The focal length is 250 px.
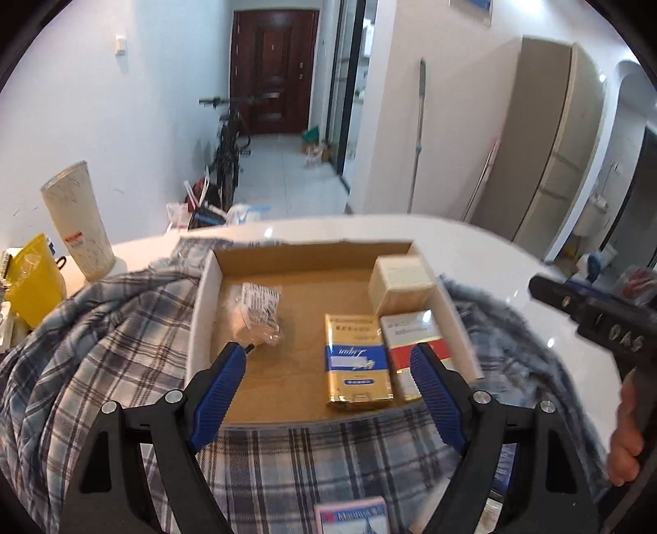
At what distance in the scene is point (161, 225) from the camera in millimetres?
1247

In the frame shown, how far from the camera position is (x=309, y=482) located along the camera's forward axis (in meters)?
0.147

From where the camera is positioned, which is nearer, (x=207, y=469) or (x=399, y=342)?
(x=207, y=469)

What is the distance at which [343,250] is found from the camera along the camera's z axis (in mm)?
288

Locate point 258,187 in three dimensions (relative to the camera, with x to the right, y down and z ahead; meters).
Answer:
(-0.627, -0.799, 2.101)

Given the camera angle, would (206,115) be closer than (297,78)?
Yes

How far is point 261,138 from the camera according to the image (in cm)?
333.3

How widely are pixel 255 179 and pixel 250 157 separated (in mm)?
730

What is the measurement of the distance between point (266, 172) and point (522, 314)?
2.536 metres

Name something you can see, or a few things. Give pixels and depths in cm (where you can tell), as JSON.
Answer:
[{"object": "red-and-white packet", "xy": [415, 341]}, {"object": "shallow cardboard box", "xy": [205, 288], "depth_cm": 22.6}, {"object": "cream carton", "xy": [400, 284], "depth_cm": 22.8}, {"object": "gold packet", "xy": [355, 362], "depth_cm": 20.2}]

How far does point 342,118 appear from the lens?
204.7 cm

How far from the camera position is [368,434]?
180 millimetres

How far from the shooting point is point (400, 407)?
16.3 cm

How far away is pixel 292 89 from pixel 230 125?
1.920 meters

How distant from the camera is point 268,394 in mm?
196

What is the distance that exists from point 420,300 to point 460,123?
5.025 ft

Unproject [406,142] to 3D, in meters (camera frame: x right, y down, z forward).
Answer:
(0.446, -0.767, 1.240)

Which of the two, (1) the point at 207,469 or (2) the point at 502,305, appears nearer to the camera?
(1) the point at 207,469
